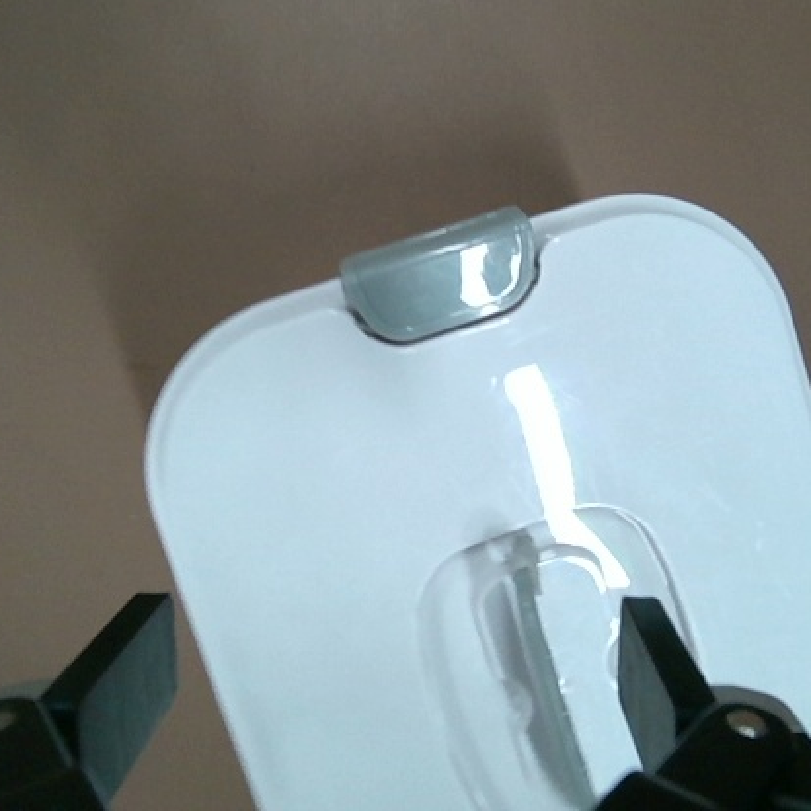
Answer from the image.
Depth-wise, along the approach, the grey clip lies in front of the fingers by nine centimetres.
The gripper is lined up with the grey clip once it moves zero centimetres to the right and seven centimetres up.
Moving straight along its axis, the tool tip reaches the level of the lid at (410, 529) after ten centimetres.
